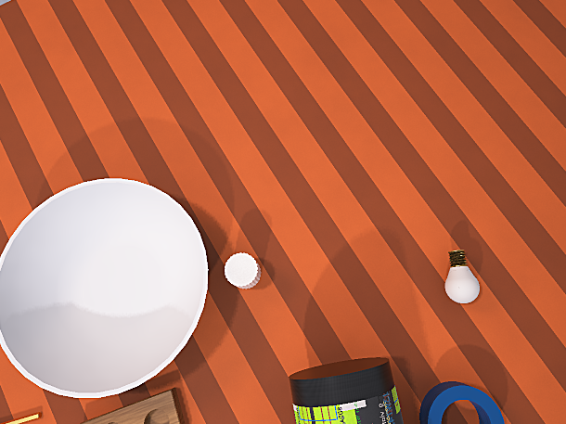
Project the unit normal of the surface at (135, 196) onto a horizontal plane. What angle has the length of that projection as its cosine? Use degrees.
32°.

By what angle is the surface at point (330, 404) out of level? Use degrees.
18°.

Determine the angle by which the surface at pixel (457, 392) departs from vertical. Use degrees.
90°.

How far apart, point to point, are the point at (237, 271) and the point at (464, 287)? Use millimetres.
157 millimetres.

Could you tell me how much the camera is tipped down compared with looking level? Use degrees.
75°.

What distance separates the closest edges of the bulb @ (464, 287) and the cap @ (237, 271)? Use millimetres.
134 millimetres.

